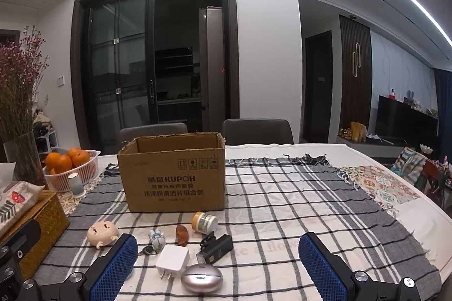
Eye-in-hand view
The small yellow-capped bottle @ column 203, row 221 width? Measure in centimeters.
5.2cm

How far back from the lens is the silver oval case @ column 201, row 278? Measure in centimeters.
25.9cm

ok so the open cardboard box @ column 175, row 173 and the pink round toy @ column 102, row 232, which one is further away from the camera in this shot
the open cardboard box

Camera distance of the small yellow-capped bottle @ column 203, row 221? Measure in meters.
0.368m

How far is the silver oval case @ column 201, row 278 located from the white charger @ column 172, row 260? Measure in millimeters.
63mm

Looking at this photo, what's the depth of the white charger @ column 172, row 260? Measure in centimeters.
29.7cm

